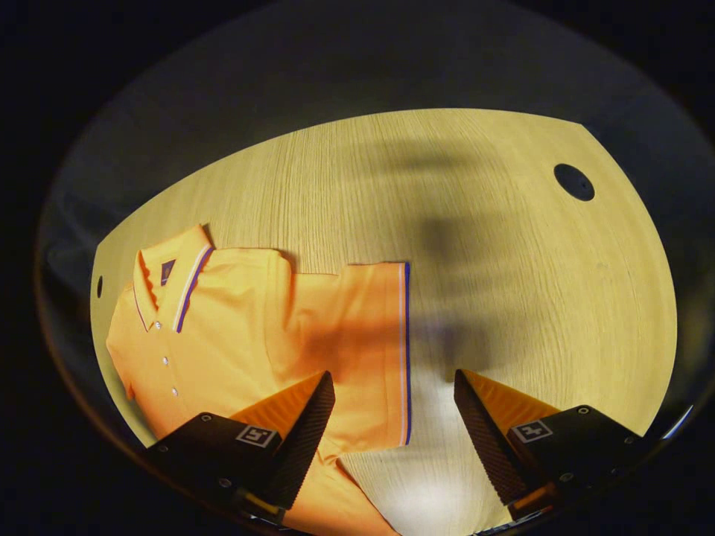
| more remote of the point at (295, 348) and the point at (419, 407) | the point at (295, 348) |
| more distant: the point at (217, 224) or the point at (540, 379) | the point at (217, 224) |
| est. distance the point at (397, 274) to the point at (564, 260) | 14 centimeters |
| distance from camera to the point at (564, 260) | 14 centimeters |
